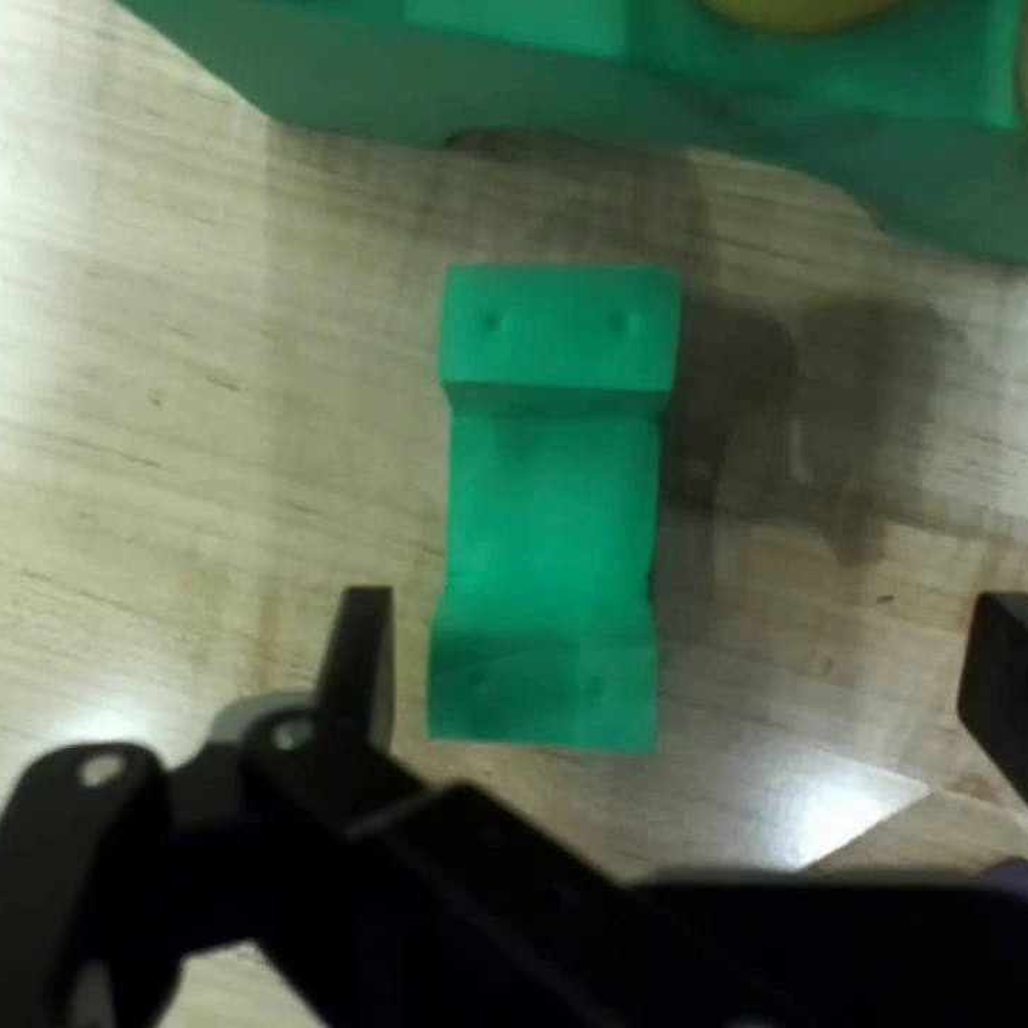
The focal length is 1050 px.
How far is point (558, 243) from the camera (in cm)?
19.6
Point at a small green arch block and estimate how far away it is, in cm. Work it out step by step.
Location: (551, 514)
Edge pixels: (534, 745), (563, 268)
Span in pixels = sqrt((563 - 534)^2 + (745 - 268)^2) = 478 px
Actual span ≈ 7.6 cm
Depth = focal length * actual span / span in pixels = 1050 * 7.6 / 478 = 16.7 cm
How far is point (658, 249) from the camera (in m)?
0.194
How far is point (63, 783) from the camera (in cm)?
10.2
